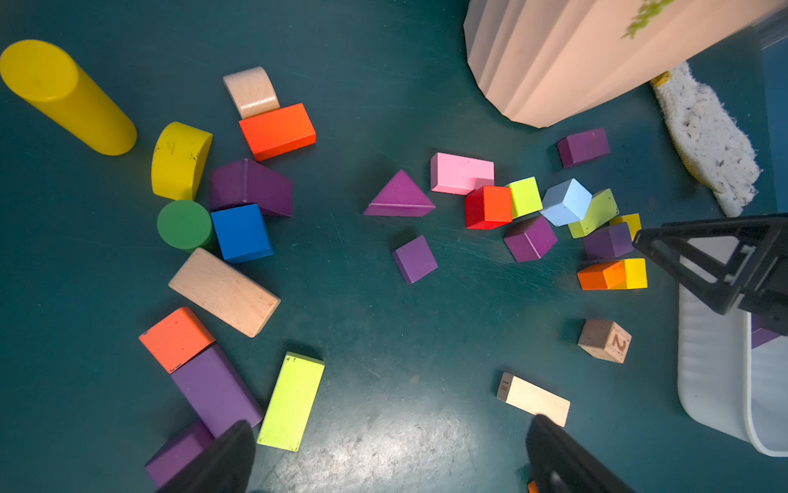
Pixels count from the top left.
Query: Up or down: which image direction moves the gripper away from the cube at [567, 197]?
Result: down
Query: If the purple brick at [209, 382] were slid to the cube at [567, 197], which way would it move in the image, down or up?
Result: up
Query: Moving the purple brick at [209, 382] toward the cube at [567, 197]: is that a move to the left or to the right in this view?
Result: right
